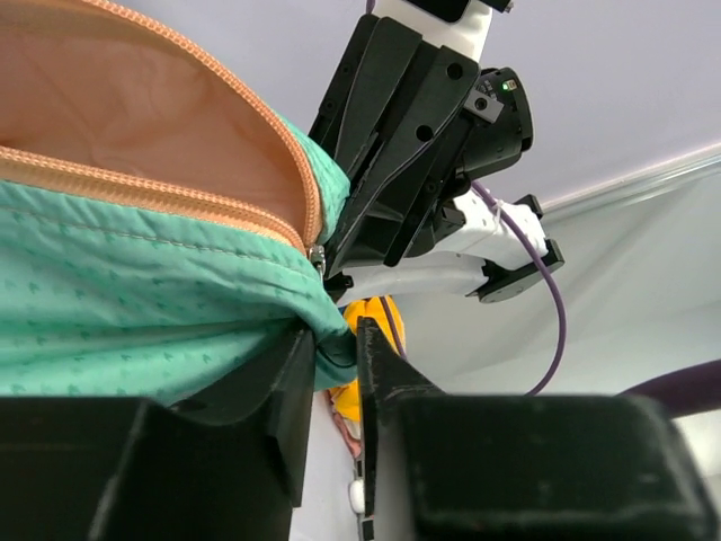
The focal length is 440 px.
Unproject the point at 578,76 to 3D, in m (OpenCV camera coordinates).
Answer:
(0.327, -0.286, 0.631)

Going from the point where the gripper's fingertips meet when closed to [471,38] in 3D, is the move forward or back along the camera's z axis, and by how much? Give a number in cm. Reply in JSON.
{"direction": "forward", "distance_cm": 6.1}

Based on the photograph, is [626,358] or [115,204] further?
[626,358]

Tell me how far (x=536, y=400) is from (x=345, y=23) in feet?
2.12

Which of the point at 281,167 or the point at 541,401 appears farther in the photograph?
the point at 281,167

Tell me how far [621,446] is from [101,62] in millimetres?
158

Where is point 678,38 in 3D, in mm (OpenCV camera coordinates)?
(454, -328, 609)

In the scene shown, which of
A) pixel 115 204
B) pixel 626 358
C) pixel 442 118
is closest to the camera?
pixel 115 204

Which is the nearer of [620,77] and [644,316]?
[620,77]

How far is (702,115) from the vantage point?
697 mm

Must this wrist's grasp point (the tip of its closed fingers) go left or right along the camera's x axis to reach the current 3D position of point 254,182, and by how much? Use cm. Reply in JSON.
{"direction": "left", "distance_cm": 2.5}

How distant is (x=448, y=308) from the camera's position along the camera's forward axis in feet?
3.34

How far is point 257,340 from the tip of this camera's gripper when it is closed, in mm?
34

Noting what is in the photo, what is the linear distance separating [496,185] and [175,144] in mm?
682

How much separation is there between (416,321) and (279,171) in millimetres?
932

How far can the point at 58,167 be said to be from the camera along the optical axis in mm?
93

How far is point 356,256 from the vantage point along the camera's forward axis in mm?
214

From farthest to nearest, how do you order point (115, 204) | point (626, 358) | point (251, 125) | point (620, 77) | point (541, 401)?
1. point (626, 358)
2. point (620, 77)
3. point (251, 125)
4. point (115, 204)
5. point (541, 401)

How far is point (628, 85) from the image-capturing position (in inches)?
25.47

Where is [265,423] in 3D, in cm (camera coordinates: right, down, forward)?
(-1.5, 2.7, 7.9)

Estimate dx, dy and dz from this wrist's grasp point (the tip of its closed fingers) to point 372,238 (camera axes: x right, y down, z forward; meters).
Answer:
(0.015, -0.035, 0.071)

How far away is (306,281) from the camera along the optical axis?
0.416 ft

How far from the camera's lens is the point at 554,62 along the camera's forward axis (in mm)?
616

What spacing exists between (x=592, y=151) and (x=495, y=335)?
0.52m

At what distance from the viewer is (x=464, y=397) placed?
0.04 metres

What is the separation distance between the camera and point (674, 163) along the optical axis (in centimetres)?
74.9

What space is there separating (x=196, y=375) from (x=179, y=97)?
0.08 meters
